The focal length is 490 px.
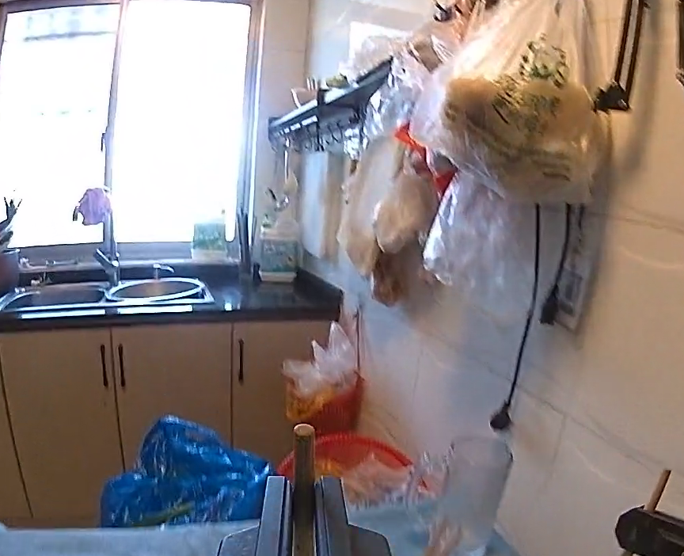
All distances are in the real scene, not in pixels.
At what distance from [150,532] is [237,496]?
0.214m

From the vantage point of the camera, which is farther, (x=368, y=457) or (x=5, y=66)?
(x=5, y=66)

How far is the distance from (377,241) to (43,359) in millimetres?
1013

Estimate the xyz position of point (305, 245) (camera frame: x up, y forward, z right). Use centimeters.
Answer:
(12.0, 180.6, -13.5)

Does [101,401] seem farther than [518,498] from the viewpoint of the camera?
Yes

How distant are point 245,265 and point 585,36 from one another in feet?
5.069

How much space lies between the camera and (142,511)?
2.443 feet

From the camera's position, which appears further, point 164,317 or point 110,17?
point 110,17

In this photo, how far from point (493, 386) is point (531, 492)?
203 millimetres

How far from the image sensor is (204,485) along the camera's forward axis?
2.533ft

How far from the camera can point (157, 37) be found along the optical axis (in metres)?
1.781

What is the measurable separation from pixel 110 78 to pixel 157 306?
41.61 inches

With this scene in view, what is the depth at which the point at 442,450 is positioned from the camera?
97.2 cm

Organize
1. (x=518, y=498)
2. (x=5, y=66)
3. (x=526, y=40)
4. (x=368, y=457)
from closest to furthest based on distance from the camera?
(x=526, y=40) → (x=518, y=498) → (x=368, y=457) → (x=5, y=66)

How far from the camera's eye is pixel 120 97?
5.789ft

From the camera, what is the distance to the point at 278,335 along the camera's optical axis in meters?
1.491

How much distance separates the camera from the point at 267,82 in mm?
1891

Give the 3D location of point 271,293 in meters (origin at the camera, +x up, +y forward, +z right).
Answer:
(-0.052, 1.674, -0.241)

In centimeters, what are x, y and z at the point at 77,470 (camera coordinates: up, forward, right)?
(-59.1, 130.0, -84.8)

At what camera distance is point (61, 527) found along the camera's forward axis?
129.9cm

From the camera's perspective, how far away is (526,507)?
713mm

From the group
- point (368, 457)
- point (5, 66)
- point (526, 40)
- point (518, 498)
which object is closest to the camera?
point (526, 40)

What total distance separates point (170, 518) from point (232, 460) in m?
0.162
